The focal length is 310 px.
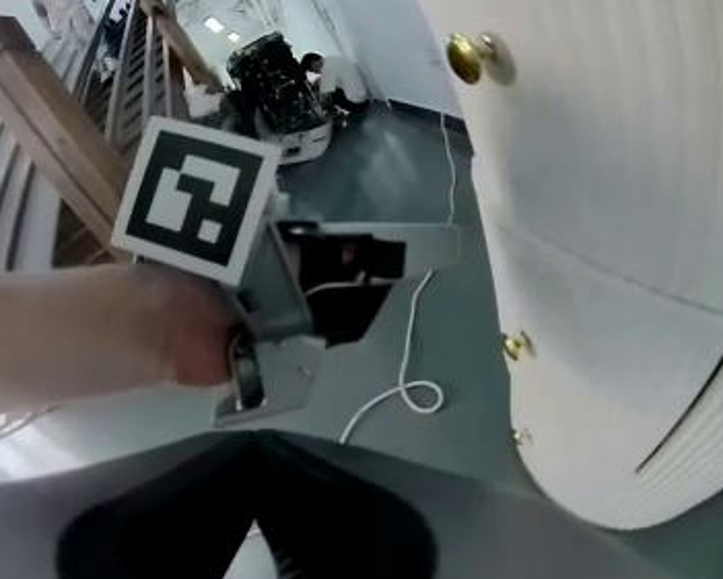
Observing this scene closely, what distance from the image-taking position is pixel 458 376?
703 mm

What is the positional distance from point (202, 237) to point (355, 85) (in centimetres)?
336.5

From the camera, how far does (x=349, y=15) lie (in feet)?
6.463

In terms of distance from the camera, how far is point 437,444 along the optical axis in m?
0.613

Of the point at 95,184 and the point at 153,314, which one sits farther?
the point at 95,184

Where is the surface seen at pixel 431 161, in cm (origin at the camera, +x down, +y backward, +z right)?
(-58.5, -145.3, 34.8)

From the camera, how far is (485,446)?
0.583 meters

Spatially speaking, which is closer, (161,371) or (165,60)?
(161,371)

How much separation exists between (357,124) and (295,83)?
0.715 meters

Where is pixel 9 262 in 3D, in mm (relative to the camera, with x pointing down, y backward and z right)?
(-151, -1105, -2127)

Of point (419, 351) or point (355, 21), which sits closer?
point (419, 351)

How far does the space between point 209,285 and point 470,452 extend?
61.7 cm

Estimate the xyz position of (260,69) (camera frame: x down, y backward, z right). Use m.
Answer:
(-1.942, -2.264, -0.752)

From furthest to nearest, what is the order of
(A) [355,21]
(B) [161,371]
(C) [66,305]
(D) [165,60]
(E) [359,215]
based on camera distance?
(A) [355,21] → (D) [165,60] → (E) [359,215] → (B) [161,371] → (C) [66,305]

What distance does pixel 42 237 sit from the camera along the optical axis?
4.549 feet

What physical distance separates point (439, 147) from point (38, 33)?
429.7cm

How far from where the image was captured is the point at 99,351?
0.109 meters

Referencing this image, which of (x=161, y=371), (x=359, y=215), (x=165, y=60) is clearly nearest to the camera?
(x=161, y=371)

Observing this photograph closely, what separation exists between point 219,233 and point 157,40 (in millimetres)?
2659

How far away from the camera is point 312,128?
2.687 m

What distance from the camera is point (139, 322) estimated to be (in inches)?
4.66

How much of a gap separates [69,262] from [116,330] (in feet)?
7.322

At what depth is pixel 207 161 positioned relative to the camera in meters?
0.118
